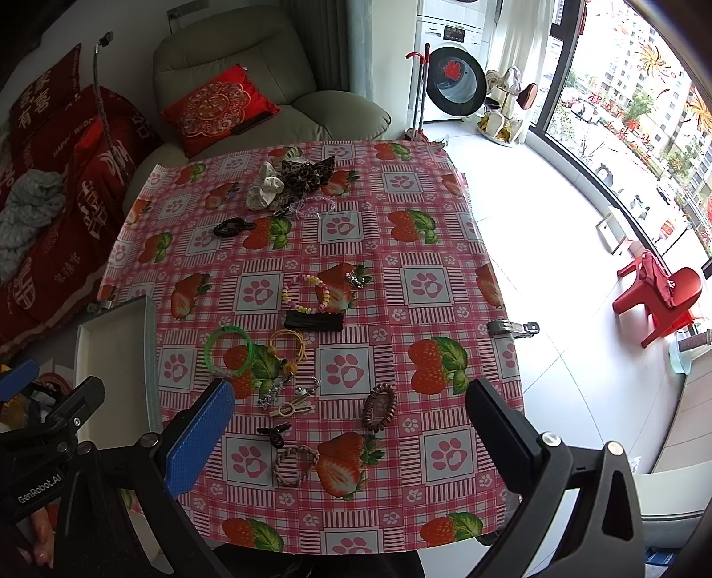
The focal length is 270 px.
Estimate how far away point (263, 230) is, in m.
0.459
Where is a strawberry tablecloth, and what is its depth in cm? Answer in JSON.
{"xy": [401, 231], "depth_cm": 45.1}
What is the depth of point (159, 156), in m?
0.764
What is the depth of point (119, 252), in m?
0.453
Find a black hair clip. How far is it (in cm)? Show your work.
Position in the image: (315, 320)
Edge pixels: (285, 320), (342, 323)
Size in pixels = √((342 - 285)² + (323 - 320)²) = 57 px
Physical size ≈ 8.0 cm
Distance from the camera = focal length · physical size / size in pixels = 270 · 8.0 / 57 = 37.9 cm
